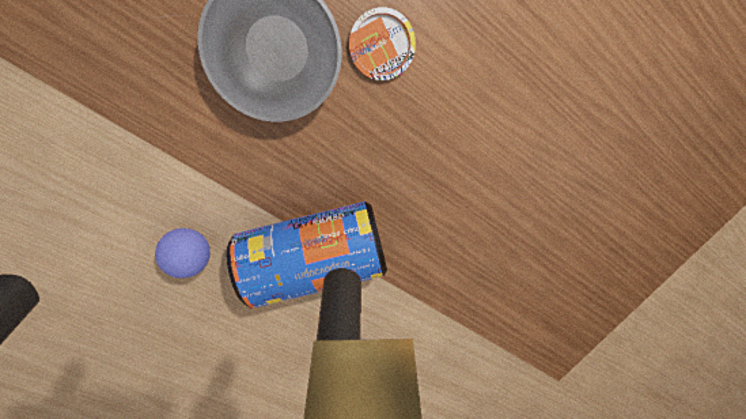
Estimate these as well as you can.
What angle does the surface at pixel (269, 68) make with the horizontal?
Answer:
Approx. 0 degrees
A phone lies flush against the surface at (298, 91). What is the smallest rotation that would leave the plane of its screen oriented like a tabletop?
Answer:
Approx. 43 degrees
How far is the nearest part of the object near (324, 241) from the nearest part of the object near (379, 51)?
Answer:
Approx. 10 centimetres
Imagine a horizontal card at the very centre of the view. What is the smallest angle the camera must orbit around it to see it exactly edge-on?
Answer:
Approx. 67 degrees
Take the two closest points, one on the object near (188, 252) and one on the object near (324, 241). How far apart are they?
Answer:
Approx. 2 centimetres
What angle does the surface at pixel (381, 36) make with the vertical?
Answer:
Approx. 90 degrees
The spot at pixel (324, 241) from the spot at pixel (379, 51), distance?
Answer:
Approx. 16 centimetres
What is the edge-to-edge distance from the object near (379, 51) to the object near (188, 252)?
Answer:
Approx. 19 centimetres
